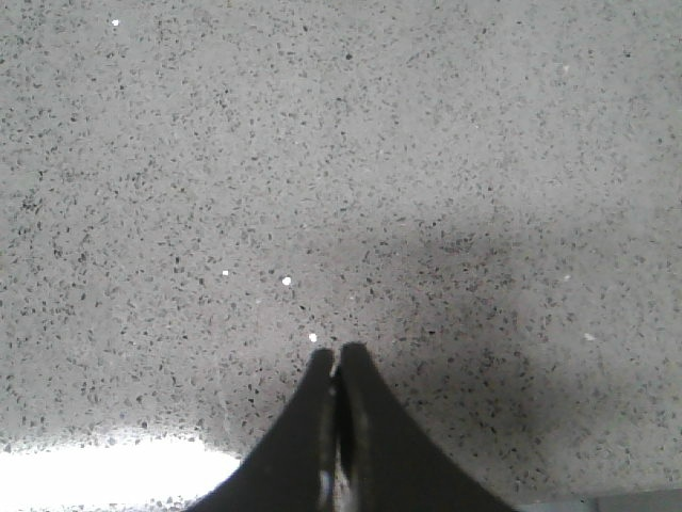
Find out if the spot at pixel (x=211, y=296) is farther than 14 cm from the camera
A: Yes
B: No
A: Yes
Find out if the spot at pixel (x=238, y=174) is farther than 19 cm from the camera
A: No
B: Yes
B: Yes
Find out if the spot at pixel (x=593, y=188) is farther than 50 cm from the camera
A: Yes
B: No
B: No
Find out if the spot at pixel (x=52, y=452) is farther than 10 cm from the camera
A: No
B: Yes
B: Yes
Find out if the spot at pixel (x=250, y=219) is farther than 40 cm from the camera
A: Yes
B: No
B: No
